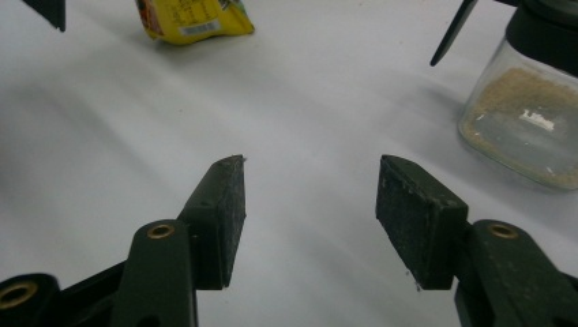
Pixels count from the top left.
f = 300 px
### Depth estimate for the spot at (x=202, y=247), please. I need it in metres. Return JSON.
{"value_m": 0.07}

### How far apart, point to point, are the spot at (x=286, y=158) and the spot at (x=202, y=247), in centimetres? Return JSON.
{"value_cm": 12}

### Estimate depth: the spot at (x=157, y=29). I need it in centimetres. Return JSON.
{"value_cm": 24}

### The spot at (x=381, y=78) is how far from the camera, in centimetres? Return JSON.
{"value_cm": 22}

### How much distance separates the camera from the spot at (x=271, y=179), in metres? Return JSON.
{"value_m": 0.18}

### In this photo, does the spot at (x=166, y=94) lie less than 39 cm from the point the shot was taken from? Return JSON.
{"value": true}

